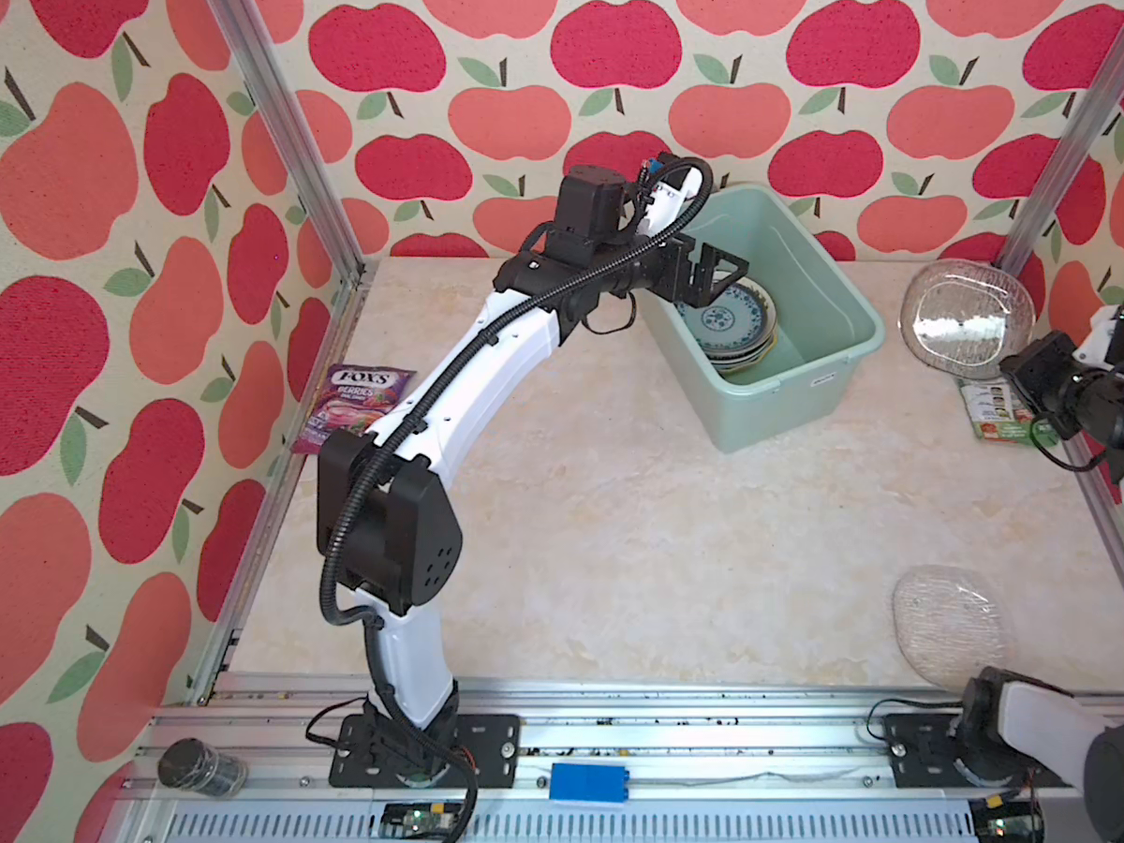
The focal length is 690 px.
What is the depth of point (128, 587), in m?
0.74
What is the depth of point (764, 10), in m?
0.94
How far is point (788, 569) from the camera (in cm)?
88.8
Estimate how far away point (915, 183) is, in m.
1.15
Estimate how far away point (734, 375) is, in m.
1.07
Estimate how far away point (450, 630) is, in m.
0.84
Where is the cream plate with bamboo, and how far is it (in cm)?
(761, 355), 107.3 cm
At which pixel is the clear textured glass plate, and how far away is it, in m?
(916, 608), 0.854 m
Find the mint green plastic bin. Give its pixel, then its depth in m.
(827, 321), 0.987 m
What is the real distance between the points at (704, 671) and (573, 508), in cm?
26.7
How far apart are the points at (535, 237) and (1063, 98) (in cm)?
85.9
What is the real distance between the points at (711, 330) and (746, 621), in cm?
42.8
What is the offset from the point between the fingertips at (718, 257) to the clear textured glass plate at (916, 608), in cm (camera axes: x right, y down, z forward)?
25.2, 43.1, 5.4
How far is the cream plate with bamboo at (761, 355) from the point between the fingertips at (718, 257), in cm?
31.5
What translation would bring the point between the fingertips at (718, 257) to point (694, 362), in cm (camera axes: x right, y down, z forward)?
-2.3, 12.5, 6.8
